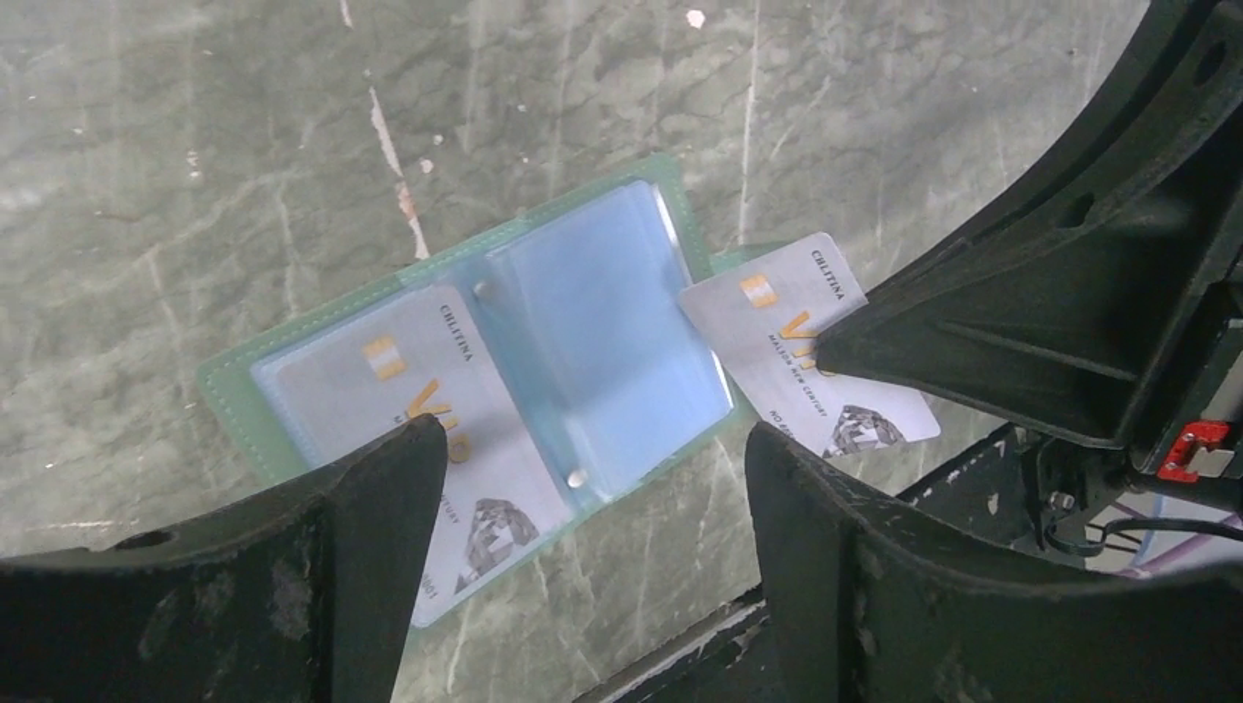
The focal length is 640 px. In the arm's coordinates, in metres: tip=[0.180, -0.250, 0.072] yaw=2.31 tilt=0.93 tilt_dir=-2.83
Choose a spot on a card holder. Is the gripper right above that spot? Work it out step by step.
Card holder: pixel (528, 337)
Where the gripper would land: (513, 398)
Offset right in the picture ≈ 0.004 m
Offset up in the picture ≈ 0.019 m
Picture right, in the arm's axes = (cos(yaw), sin(yaw)) = (cos(2.31), sin(2.31)) = (-0.674, 0.739)
Picture up, in the arm's axes = (-sin(yaw), cos(yaw)) = (-0.739, -0.674)
Move = offset right * picture right + offset up * picture up = 0.004 * (-0.674, 0.739) + 0.019 * (-0.739, -0.674) = (-0.017, -0.010) m
New position = tip + move = (0.180, -0.250) + (-0.017, -0.010) = (0.163, -0.260) m
Distance to move = sqrt((-0.017)^2 + (-0.010)^2) = 0.01972 m
Lined up (within 0.02 m)? 0.01972 < 0.02, so yes
